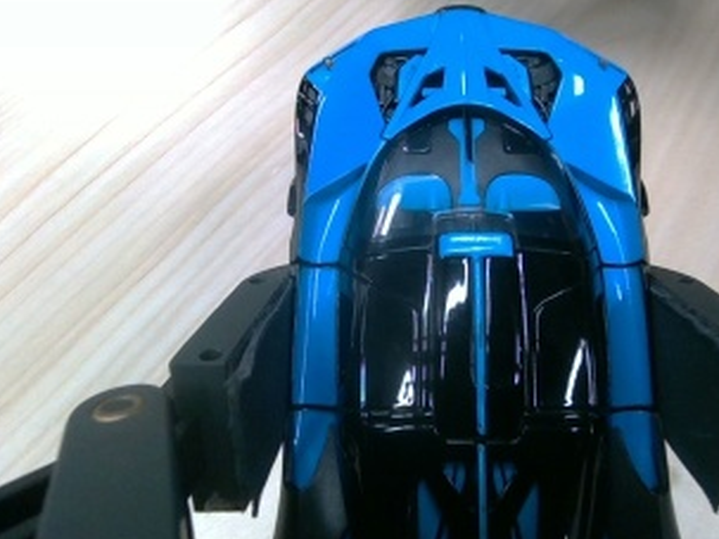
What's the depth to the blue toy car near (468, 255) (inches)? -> roughly 2.9 inches
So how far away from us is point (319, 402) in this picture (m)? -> roughly 0.078 metres
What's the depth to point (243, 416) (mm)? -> roughly 66 millimetres
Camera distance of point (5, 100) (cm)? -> roughly 20.1 centimetres
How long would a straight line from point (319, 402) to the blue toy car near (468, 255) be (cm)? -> roughly 3.1 centimetres
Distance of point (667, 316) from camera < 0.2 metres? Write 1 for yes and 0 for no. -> 1
